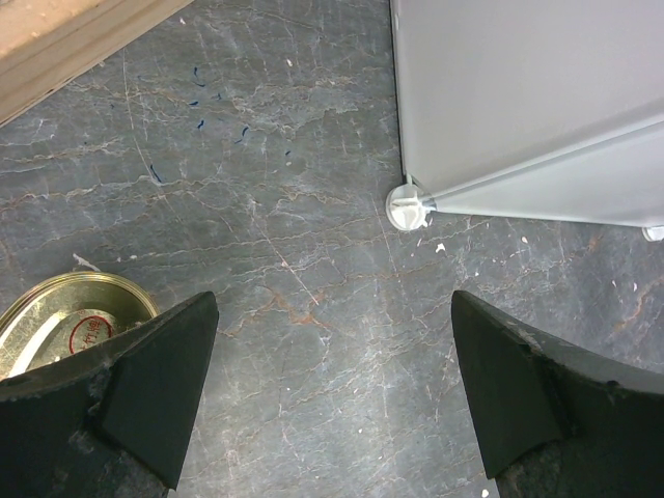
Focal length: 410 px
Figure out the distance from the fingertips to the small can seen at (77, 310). about 11.3 cm
